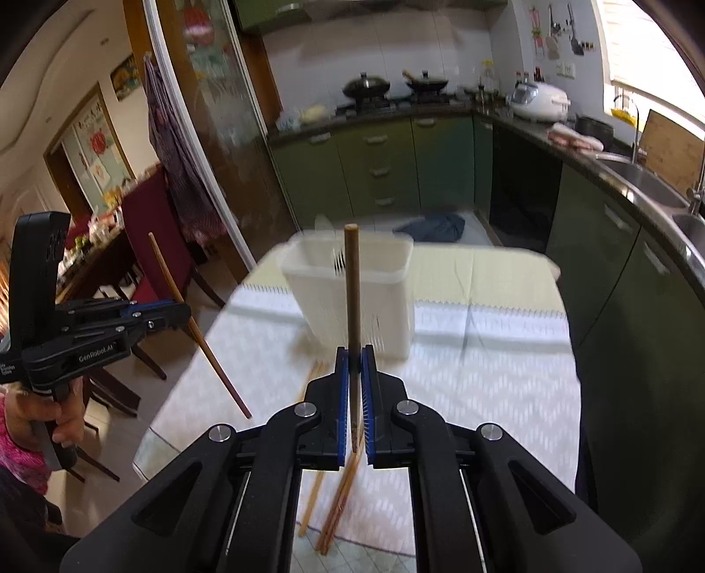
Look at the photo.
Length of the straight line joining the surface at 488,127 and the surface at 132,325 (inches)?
63.2
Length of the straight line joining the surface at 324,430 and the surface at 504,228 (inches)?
61.7
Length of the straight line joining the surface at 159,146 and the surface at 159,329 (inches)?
47.3
